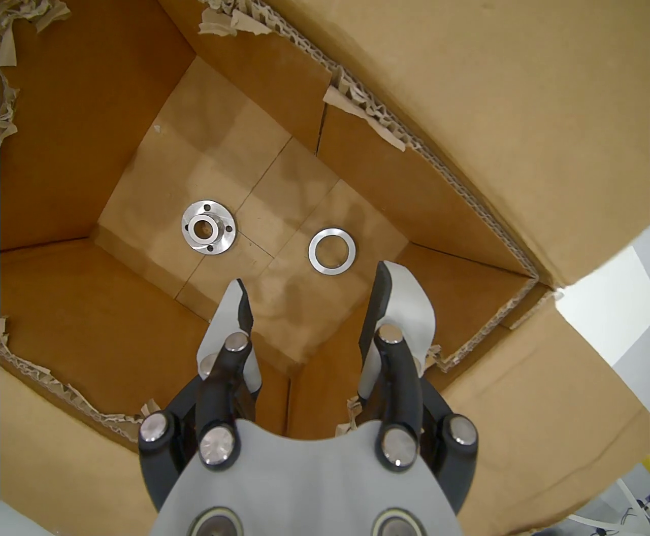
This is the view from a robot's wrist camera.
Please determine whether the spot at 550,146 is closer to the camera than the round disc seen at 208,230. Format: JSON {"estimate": true}
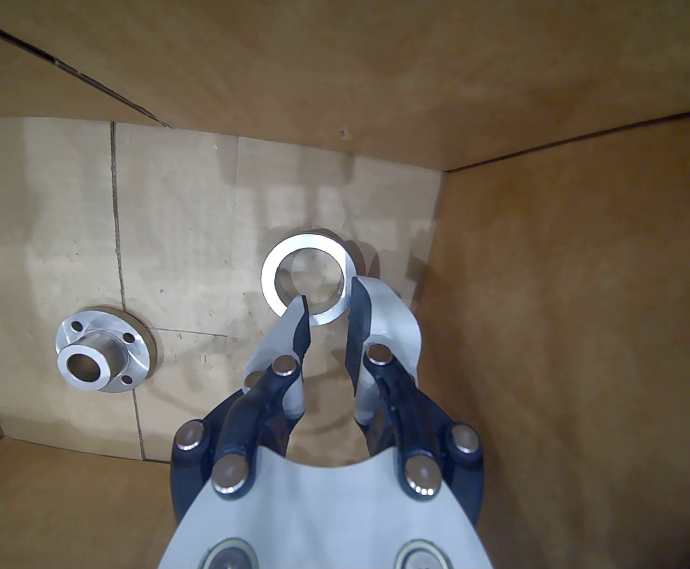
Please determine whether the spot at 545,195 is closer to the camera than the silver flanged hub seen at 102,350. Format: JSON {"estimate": true}
